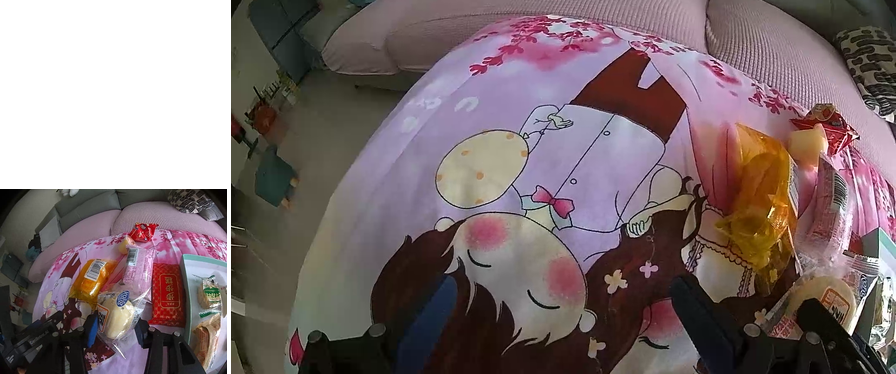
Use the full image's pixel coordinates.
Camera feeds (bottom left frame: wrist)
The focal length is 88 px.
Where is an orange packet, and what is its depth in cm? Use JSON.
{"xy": [94, 280], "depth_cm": 14.9}
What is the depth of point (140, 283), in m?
0.123
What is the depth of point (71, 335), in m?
0.068
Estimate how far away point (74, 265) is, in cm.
24.4
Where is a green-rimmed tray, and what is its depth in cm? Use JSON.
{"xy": [184, 274], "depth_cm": 10.5}
